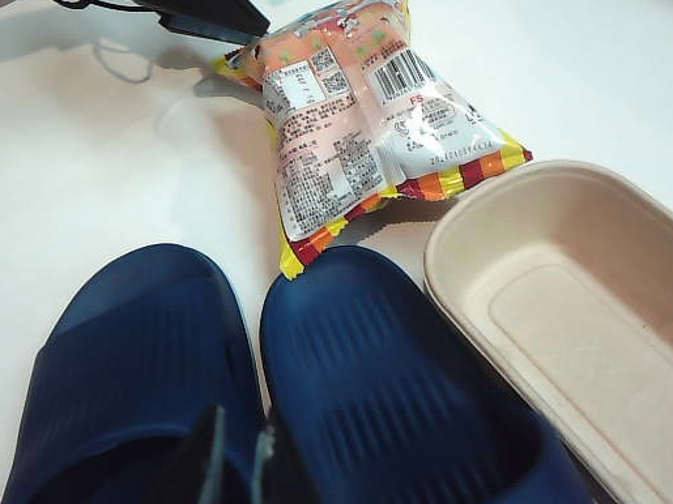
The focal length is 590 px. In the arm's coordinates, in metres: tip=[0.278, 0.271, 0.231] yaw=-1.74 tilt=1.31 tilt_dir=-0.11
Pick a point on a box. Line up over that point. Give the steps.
Box: at (574, 323)
Where the gripper would land: below the image
Offset right in the image ≈ 0.108 m
Offset up in the image ≈ 0.118 m
Image right, in the arm's axes = (cos(yaw), sin(yaw)) = (cos(-1.74), sin(-1.74)) = (-0.168, -0.986)
Image up, in the arm's axes = (-sin(yaw), cos(yaw)) = (0.986, -0.168)
Move = offset right × image right + offset up × image up = 0.108 × (-0.168, -0.986) + 0.118 × (0.986, -0.168) = (0.098, -0.126) m
Goal = tip + move = (0.278, 0.271) + (0.098, -0.126) = (0.376, 0.145) m
Distance to move = √(0.098² + (-0.126)²) = 0.160 m
Lined up to begin with (within 0.02 m)? 0.160 ≥ 0.02, so no
